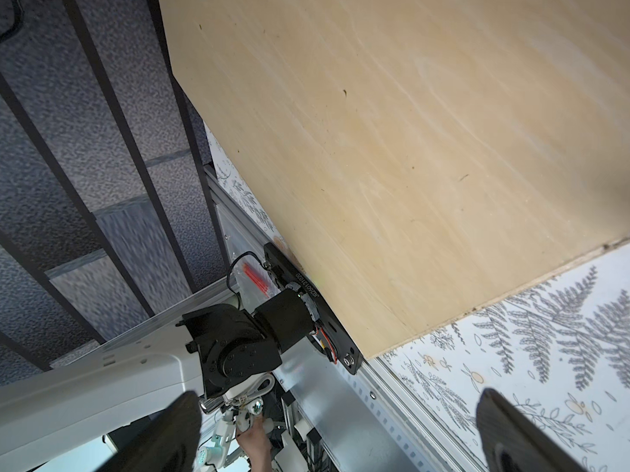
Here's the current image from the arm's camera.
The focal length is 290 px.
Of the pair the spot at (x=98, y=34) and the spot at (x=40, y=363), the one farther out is the spot at (x=40, y=363).
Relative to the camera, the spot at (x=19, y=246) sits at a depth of 16.9 inches.
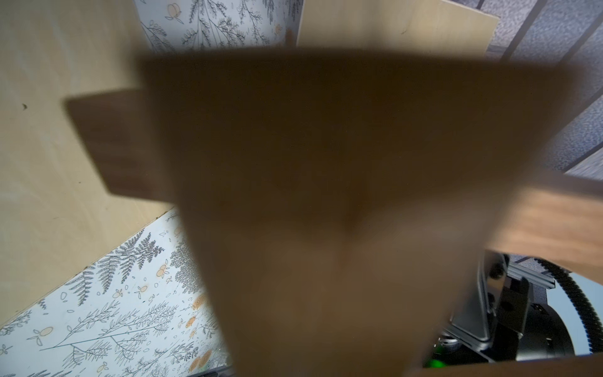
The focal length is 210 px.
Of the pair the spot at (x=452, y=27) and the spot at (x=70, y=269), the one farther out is the spot at (x=452, y=27).
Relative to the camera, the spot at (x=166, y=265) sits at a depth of 12.2 inches.
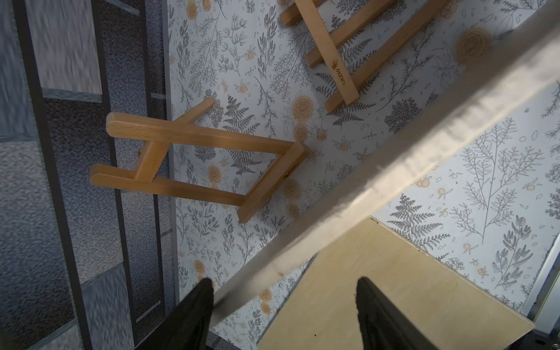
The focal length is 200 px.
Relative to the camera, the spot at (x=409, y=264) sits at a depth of 13.1 inches.
